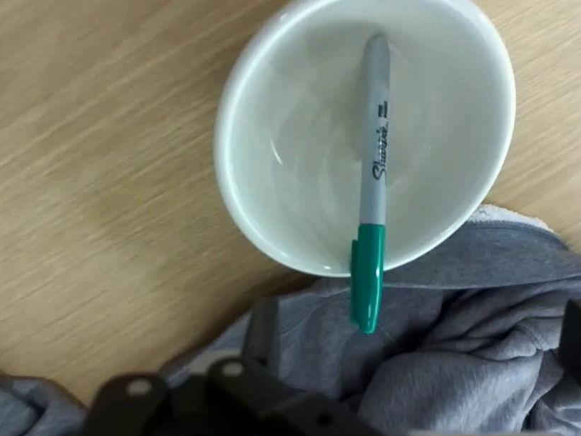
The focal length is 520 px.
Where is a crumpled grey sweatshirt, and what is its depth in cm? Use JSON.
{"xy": [458, 357], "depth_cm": 31.7}
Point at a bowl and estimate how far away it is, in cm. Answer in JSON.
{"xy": [295, 142], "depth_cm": 26.6}
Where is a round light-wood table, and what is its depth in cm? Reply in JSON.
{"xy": [39, 179], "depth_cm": 24.9}
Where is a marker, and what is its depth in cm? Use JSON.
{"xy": [373, 170], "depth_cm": 23.7}
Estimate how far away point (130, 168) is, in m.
0.257
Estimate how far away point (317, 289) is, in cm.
29.2
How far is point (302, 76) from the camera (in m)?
0.250
